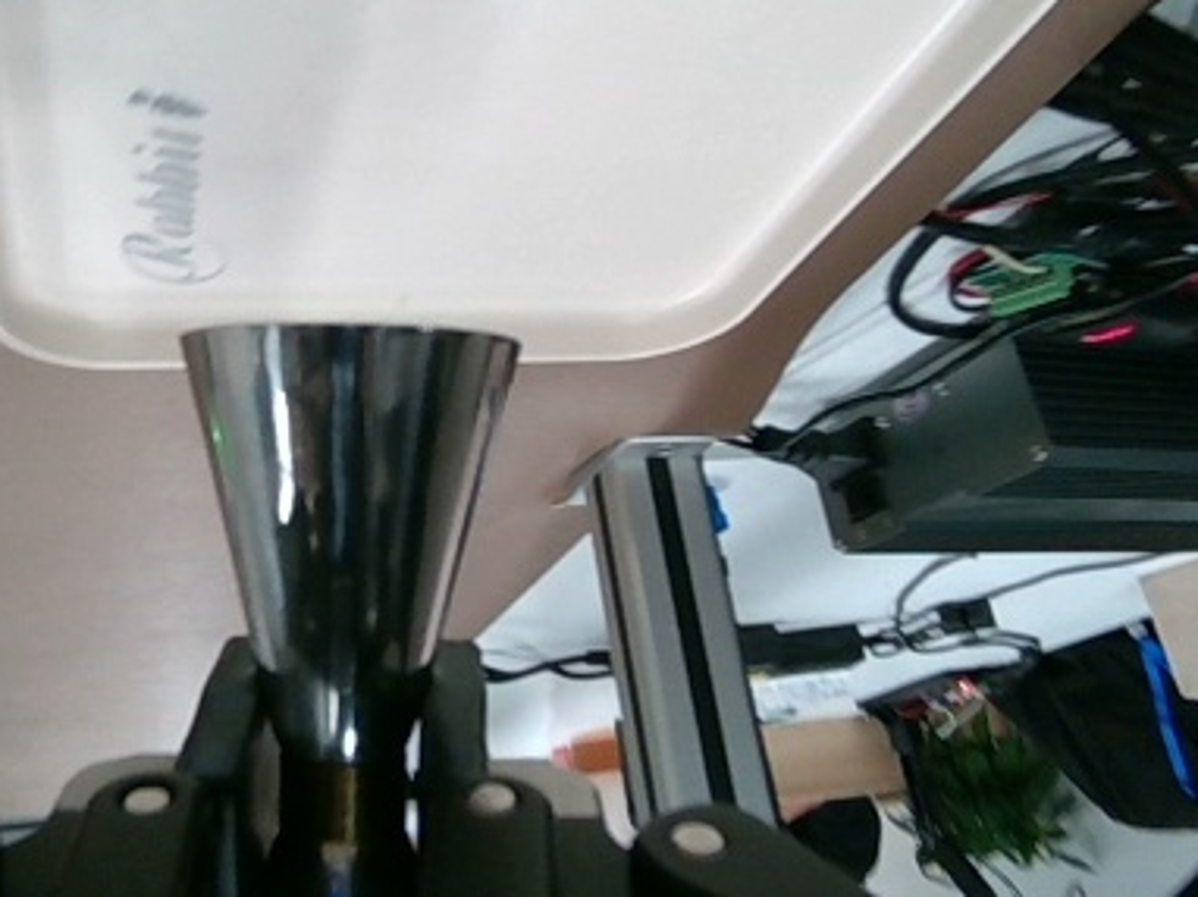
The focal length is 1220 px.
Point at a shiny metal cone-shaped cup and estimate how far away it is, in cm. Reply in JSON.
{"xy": [346, 434], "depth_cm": 13.1}
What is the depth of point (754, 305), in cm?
37.0
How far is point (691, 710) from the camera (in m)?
0.44
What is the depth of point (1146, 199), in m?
0.33
